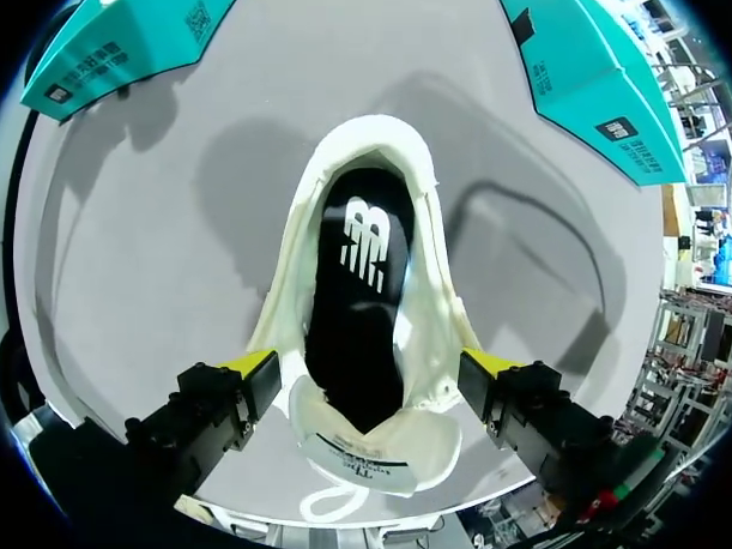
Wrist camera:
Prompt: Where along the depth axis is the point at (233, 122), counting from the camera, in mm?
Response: The depth is 177 mm.

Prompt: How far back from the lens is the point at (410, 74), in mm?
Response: Roughly 191 mm from the viewpoint.

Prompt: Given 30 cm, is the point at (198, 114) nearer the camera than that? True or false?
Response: true

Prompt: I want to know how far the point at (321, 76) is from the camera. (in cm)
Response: Maybe 18.2 cm.

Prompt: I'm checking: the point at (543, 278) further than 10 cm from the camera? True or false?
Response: true

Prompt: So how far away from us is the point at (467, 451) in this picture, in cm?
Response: Its depth is about 25.5 cm.

